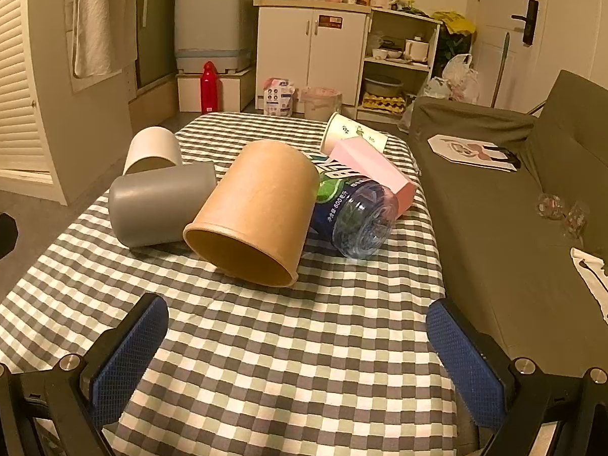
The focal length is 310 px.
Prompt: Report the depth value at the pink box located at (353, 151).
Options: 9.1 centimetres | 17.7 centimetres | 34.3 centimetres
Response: 34.3 centimetres

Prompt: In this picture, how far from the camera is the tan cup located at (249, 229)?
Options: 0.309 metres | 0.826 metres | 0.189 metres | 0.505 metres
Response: 0.189 metres

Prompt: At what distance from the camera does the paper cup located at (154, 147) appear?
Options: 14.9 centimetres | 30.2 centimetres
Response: 30.2 centimetres

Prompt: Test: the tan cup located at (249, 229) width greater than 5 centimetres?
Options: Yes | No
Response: Yes

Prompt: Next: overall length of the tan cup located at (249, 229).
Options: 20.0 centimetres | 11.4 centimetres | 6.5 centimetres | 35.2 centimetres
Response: 11.4 centimetres

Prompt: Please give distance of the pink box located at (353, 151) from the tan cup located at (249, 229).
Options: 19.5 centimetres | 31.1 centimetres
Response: 19.5 centimetres

